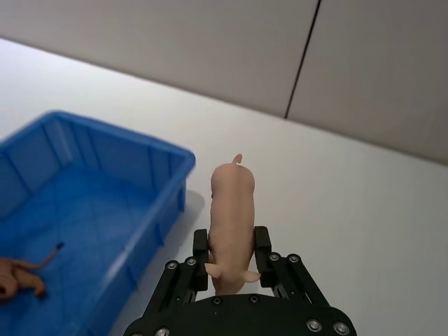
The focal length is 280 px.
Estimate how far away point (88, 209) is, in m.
0.298
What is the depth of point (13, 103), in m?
0.432
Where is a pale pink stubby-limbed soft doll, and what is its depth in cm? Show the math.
Location: (231, 203)
Edges: (210, 225), (254, 223)
Apparent size = sqrt((254 - 210)^2 + (225 - 223)^2) = 44 px
Physical size: about 2.7 cm
Depth = focal length * physical size / apparent size = 280 * 2.7 / 44 = 17.2 cm
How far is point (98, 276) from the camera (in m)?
0.249
